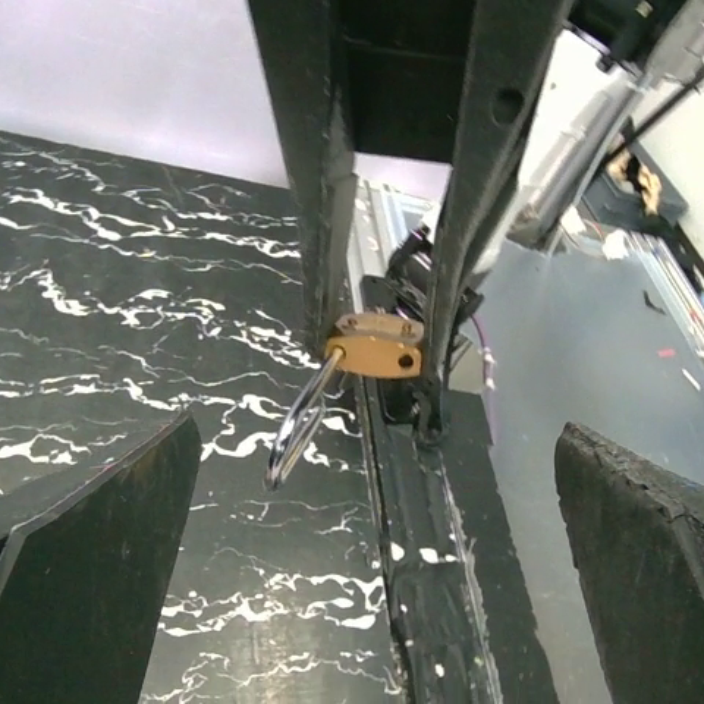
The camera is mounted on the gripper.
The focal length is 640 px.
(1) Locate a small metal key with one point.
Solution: No small metal key visible.
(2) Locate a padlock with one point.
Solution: (376, 346)
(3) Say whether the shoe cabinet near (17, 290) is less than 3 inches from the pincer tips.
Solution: Not in frame.
